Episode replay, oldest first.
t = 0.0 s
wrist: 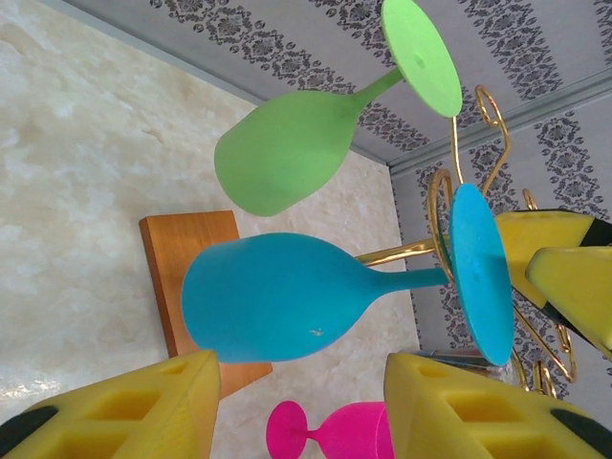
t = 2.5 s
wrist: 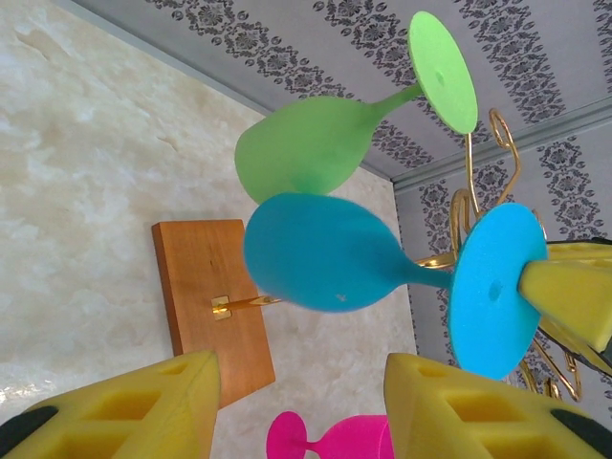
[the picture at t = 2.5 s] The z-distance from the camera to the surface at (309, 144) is 26 centimeters.
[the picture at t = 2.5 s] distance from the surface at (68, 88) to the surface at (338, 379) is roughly 53 centimeters
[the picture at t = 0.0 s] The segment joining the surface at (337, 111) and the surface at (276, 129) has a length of 4 centimeters.
